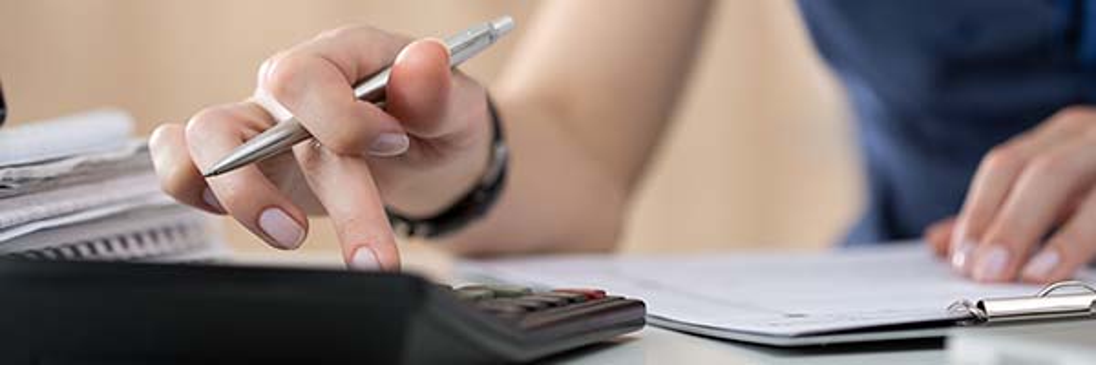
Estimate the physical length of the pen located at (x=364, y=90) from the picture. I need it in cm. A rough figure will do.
12 centimeters
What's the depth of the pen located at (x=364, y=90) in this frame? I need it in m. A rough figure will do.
0.85 meters
